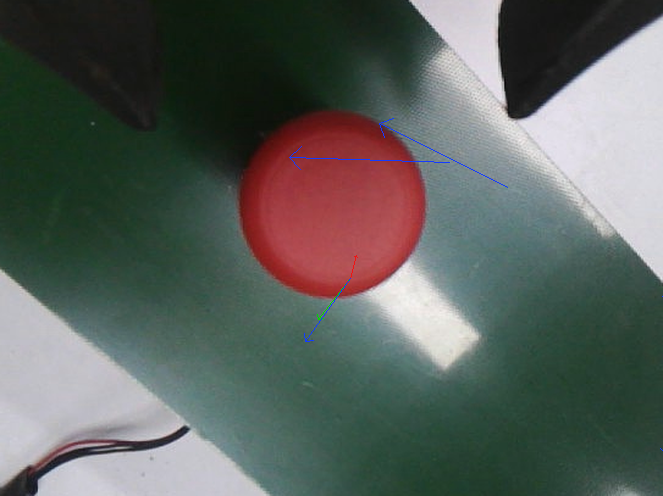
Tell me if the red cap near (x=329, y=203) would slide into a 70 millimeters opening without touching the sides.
yes

